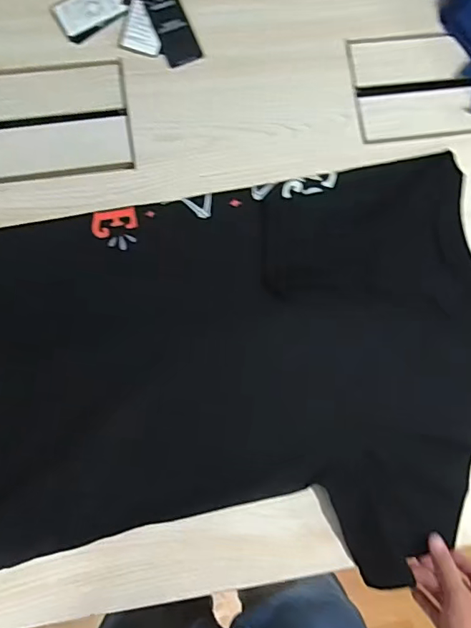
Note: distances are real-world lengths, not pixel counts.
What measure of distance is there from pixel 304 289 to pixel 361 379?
0.133 m

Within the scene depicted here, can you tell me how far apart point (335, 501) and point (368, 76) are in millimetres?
561

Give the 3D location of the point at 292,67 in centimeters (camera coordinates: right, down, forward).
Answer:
(7.7, -33.2, 67.7)

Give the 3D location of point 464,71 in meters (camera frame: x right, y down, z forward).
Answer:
(0.317, -0.336, 0.696)

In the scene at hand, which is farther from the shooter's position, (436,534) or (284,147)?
(284,147)

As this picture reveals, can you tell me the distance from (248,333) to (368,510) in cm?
26.2

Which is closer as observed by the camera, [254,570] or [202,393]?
[254,570]

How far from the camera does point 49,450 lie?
630mm

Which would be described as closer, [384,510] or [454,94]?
[384,510]

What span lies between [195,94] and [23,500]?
56.1 cm

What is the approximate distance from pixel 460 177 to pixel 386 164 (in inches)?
3.99

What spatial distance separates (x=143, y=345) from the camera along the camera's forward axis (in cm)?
66.2

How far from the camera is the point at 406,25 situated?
693 millimetres

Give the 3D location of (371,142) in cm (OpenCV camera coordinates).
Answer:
(18.2, -22.8, 67.1)

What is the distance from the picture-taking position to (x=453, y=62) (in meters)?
0.694

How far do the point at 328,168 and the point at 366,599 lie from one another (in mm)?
1161

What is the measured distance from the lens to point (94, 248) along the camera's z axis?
24.27 inches

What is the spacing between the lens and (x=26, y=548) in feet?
1.962

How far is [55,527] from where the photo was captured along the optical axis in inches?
24.33

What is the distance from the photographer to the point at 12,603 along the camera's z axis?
1.843 ft

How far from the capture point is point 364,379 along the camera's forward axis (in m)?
0.633
